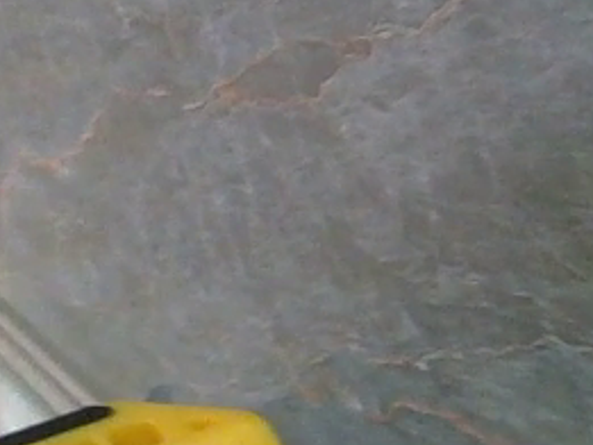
- Depth order question: does the surface at (253, 353) come after the surface at (89, 387) going away from the camera? (Y/N)
- N.
- Distance of the surface at (332, 126) from the lens? Answer in a sentence.
- The distance from the camera to the surface at (332, 126) is 9.2 inches.
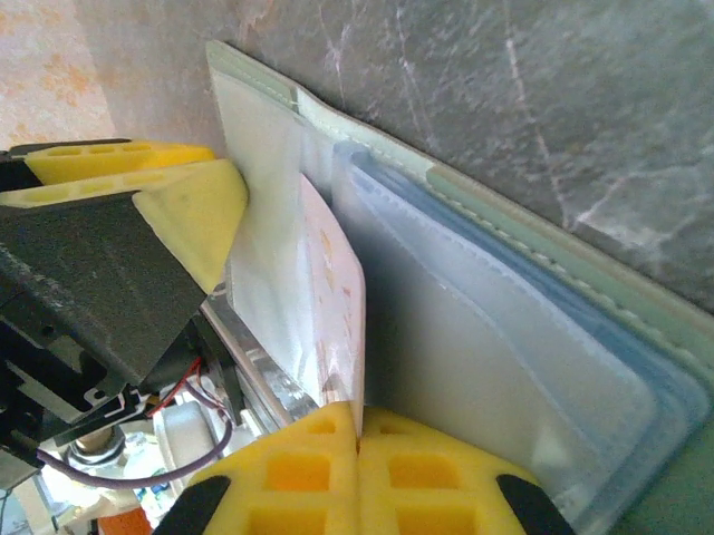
- Depth order question: does the surface at (212, 21) come after the surface at (83, 76) going away from the camera? (Y/N)
- N.
- Distance of the surface at (346, 288) from the lens? Answer in a sentence.
- The distance from the camera to the surface at (346, 288) is 3.4 inches.
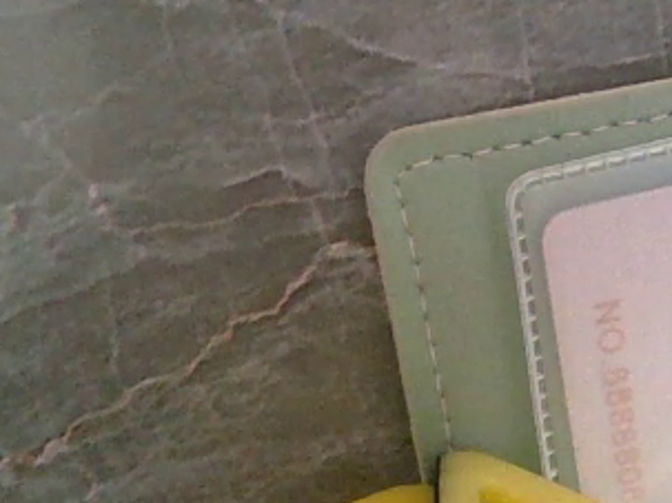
- Distance of the surface at (551, 118) from the lens? Answer in a sentence.
- The distance from the camera to the surface at (551, 118) is 3.3 inches.
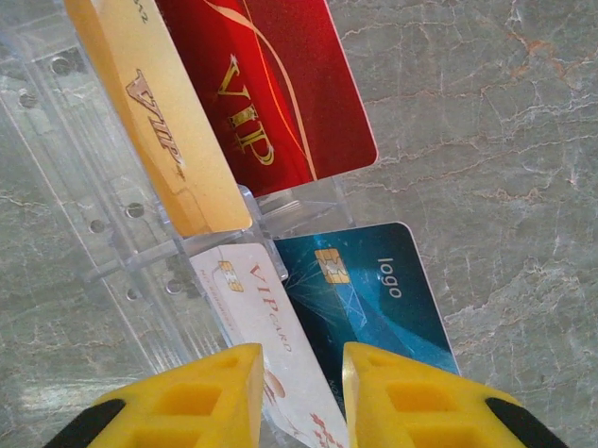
- Distance of the surface at (168, 43) from the lens? Answer in a sentence.
- The distance from the camera to the surface at (168, 43) is 3.5 inches.
